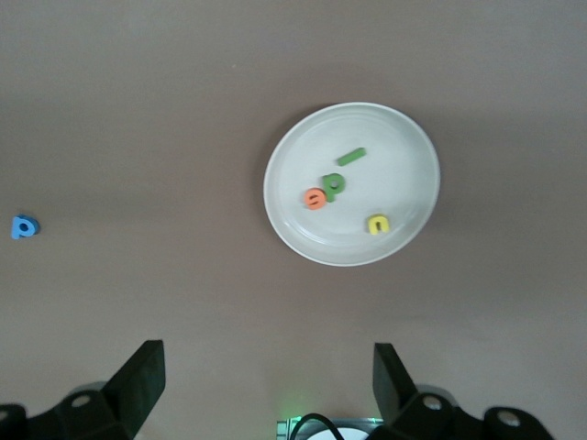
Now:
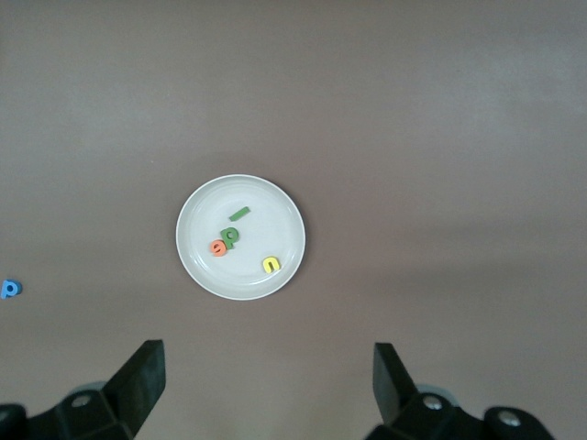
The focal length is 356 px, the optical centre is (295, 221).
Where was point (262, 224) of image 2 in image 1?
[379, 172]
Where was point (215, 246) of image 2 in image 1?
[312, 196]
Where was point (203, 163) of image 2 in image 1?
[310, 77]
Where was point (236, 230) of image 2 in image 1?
[342, 178]
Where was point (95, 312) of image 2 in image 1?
[140, 263]
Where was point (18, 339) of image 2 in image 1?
[40, 287]
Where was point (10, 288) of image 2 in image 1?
[24, 227]
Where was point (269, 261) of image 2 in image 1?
[377, 221]
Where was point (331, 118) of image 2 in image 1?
[512, 28]
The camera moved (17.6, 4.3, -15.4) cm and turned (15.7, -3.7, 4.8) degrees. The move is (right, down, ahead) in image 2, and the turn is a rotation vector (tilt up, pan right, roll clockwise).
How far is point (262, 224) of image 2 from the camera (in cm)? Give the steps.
Same point in image 1: (379, 172)
Lens distortion: small
With the camera's turn undone = (379, 172) rotated by (-15.7, 3.7, -4.8) degrees = (403, 262)
Parallax in x = 403 − 262 = 141 px
Pixels from centre = 403 − 295 = 108 px
Depth = (focal length × move right − pixels from centre × move ahead) ÷ parallax = (356 × 17.6 − 108 × (-15.4)) ÷ 141 = (6265.6 − (-1663.2)) ÷ 141 = 7928.8 ÷ 141 = 56.2 cm
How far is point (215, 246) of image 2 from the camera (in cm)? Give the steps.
Same point in image 1: (312, 196)
Lens distortion: small
With the camera's turn undone = (312, 196) rotated by (-15.7, 3.7, -4.8) degrees = (338, 292)
Parallax in x = 338 − 215 = 123 px
Pixels from centre = 338 − 295 = 43 px
Depth = (focal length × move right − pixels from centre × move ahead) ÷ parallax = (356 × 17.6 − 43 × (-15.4)) ÷ 123 = (6265.6 − (-662.2)) ÷ 123 = 6927.8 ÷ 123 = 56.3 cm
